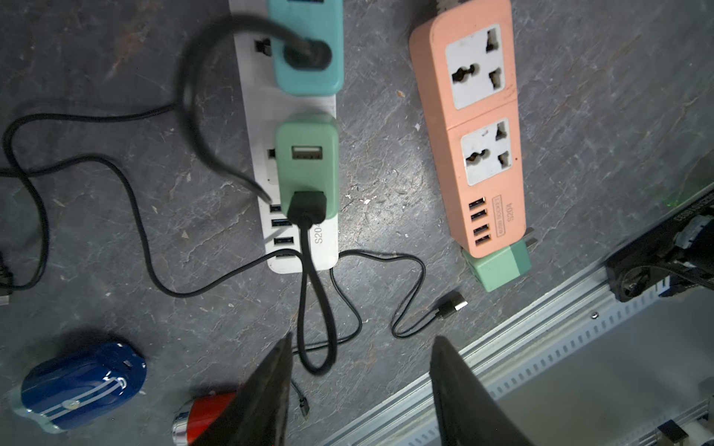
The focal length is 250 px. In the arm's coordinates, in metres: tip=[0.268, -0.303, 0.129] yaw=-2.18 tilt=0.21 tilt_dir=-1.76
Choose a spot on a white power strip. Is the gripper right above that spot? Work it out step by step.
White power strip: at (328, 251)
Going straight down, the gripper lands at: (337, 247)
Offset right in the image ≈ -0.006 m
Offset up in the image ≈ -0.002 m
Image right, in the arm's axes = (cos(yaw), sin(yaw)) = (cos(-2.18), sin(-2.18)) = (-0.572, -0.820)
Image up, in the arm's axes = (-sin(yaw), cos(yaw)) = (0.820, -0.572)
Move = offset right × image right + offset up × image up = -0.006 × (-0.572, -0.820) + (-0.002) × (0.820, -0.572) = (0.002, 0.006) m
New position = tip + move = (0.268, -0.303) + (0.002, 0.006) = (0.270, -0.297) m
Distance to move = √(0.002² + 0.006²) = 0.006 m
Lined up (within 0.02 m)? 0.006 < 0.02, so yes
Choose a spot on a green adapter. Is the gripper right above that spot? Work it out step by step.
Green adapter: at (307, 169)
Going straight down, the gripper lands at: (337, 247)
Offset right in the image ≈ -0.015 m
Offset up in the image ≈ 0.059 m
Image right, in the arm's axes = (cos(yaw), sin(yaw)) = (cos(-2.18), sin(-2.18)) = (-0.572, -0.820)
Image up, in the arm's axes = (-sin(yaw), cos(yaw)) = (0.820, -0.572)
Move = offset right × image right + offset up × image up = -0.015 × (-0.572, -0.820) + 0.059 × (0.820, -0.572) = (0.057, -0.021) m
New position = tip + move = (0.268, -0.303) + (0.057, -0.021) = (0.325, -0.324) m
Distance to move = √(0.057² + (-0.021)²) = 0.061 m
Lined up (within 0.02 m)? 0.061 ≥ 0.02, so no
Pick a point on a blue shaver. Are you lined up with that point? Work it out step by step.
Blue shaver: at (83, 382)
Going straight down, the gripper lands at: (337, 247)
Offset right in the image ≈ -0.187 m
Offset up in the image ≈ -0.089 m
Image right, in the arm's axes = (cos(yaw), sin(yaw)) = (cos(-2.18), sin(-2.18)) = (-0.572, -0.820)
Image up, in the arm's axes = (-sin(yaw), cos(yaw)) = (0.820, -0.572)
Move = offset right × image right + offset up × image up = -0.187 × (-0.572, -0.820) + (-0.089) × (0.820, -0.572) = (0.034, 0.204) m
New position = tip + move = (0.268, -0.303) + (0.034, 0.204) = (0.302, -0.099) m
Distance to move = √(0.034² + 0.204²) = 0.207 m
Lined up (within 0.02 m)? 0.207 ≥ 0.02, so no
